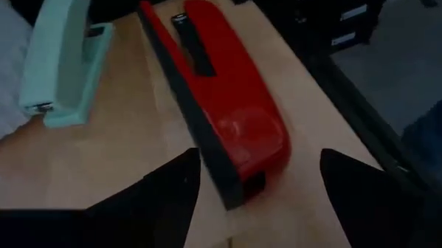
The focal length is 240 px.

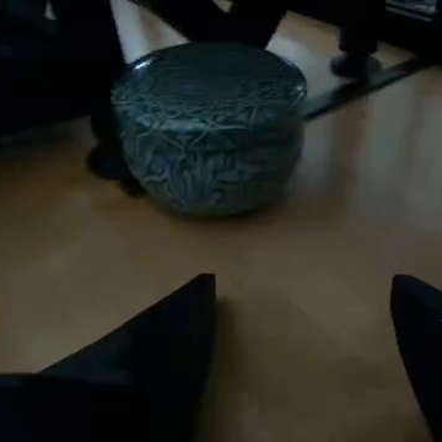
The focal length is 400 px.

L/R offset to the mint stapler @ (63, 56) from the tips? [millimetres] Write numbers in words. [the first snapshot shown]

Left one hundred forty-five millimetres

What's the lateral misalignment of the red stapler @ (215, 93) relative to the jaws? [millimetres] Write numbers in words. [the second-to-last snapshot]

Left twenty-four millimetres

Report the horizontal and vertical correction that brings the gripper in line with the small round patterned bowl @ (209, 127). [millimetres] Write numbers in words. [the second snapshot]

Left twenty-eight millimetres, up forty-two millimetres

